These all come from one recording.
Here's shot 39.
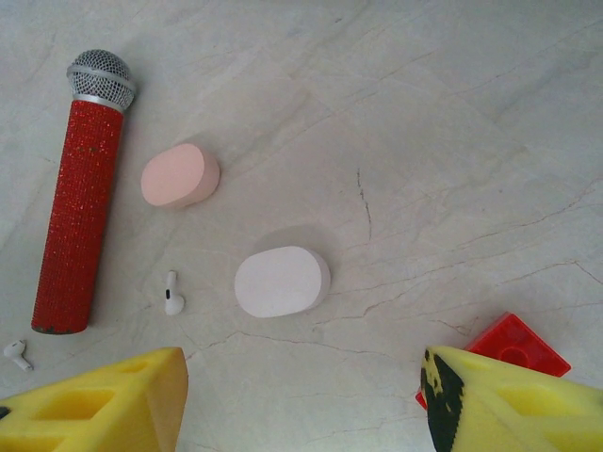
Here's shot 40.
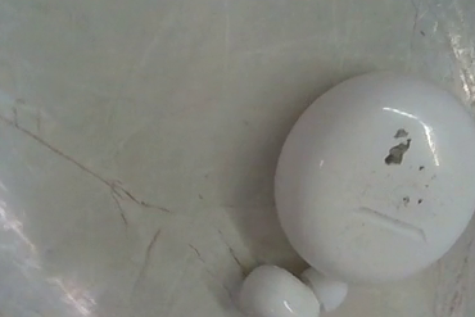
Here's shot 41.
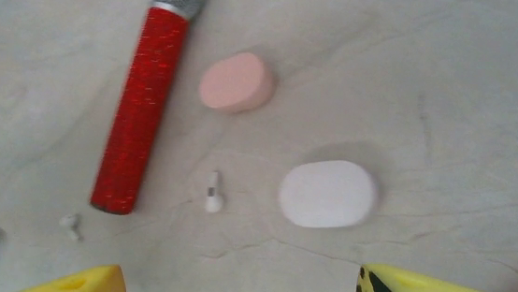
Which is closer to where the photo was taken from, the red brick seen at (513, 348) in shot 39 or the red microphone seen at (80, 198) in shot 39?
red brick
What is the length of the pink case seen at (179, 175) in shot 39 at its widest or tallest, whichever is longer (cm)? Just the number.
6.2
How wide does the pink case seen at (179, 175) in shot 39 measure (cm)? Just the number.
4.3
